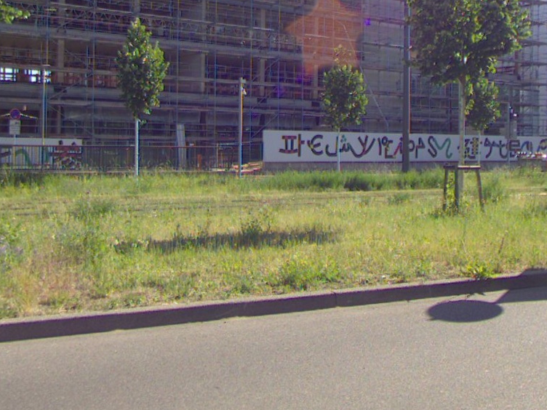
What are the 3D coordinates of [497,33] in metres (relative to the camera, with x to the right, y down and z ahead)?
(4.27, -3.16, 13.82)

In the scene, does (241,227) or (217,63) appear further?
(217,63)

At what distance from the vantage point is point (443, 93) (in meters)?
66.5

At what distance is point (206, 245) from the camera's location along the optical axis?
365 inches

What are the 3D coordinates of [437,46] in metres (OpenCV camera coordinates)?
(3.11, -2.93, 13.70)

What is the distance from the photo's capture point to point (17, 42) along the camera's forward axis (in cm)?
4158

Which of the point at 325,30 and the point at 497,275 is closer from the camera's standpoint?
the point at 497,275

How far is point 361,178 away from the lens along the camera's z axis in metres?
27.6

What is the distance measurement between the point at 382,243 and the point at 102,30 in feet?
138

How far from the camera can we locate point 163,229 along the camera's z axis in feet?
37.6

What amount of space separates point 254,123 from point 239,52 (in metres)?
5.32

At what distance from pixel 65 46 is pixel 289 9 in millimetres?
18319

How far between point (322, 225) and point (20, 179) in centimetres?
1452

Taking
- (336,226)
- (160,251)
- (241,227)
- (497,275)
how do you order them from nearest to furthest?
1. (497,275)
2. (160,251)
3. (241,227)
4. (336,226)

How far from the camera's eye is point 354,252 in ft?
26.3

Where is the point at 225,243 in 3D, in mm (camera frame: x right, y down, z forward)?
(-610, 462, 9123)

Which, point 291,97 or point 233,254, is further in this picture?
point 291,97

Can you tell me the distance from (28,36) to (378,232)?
138 feet

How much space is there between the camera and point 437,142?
188ft

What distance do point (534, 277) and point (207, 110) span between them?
4567cm

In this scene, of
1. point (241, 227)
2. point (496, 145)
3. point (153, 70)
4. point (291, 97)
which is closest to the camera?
point (241, 227)

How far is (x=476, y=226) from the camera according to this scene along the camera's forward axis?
36.7 ft

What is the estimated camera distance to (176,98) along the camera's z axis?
50673 mm
